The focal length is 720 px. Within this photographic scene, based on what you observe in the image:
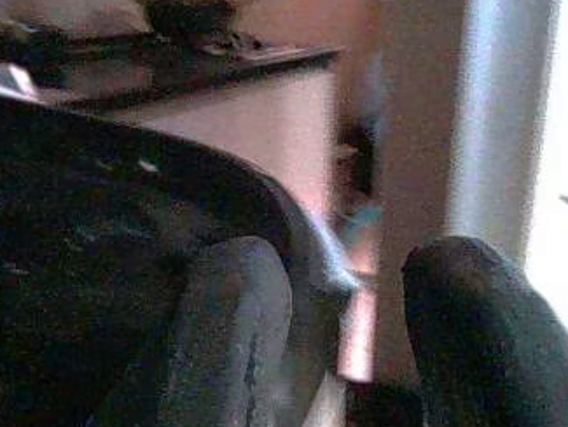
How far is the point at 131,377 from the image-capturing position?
73 millimetres

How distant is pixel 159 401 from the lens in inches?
2.63

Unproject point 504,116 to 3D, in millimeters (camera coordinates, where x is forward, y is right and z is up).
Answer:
(350, 110, 48)

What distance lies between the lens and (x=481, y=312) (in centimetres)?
7.7

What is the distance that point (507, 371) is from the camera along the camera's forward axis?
68 mm

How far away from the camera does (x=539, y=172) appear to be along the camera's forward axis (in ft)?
1.165

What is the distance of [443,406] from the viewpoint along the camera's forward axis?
3.13 inches

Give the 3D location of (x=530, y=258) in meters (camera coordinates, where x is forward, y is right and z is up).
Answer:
(0.369, 0.129, -0.024)

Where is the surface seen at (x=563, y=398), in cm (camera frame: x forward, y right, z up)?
(6.4, 2.5, -1.7)

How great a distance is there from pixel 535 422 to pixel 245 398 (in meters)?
0.026

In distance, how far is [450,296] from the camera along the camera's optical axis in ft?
0.271

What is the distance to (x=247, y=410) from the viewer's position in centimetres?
6.5

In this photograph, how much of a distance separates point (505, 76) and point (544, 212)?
7.5 cm

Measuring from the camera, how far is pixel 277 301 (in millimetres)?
90

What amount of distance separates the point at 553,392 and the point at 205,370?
0.107 feet
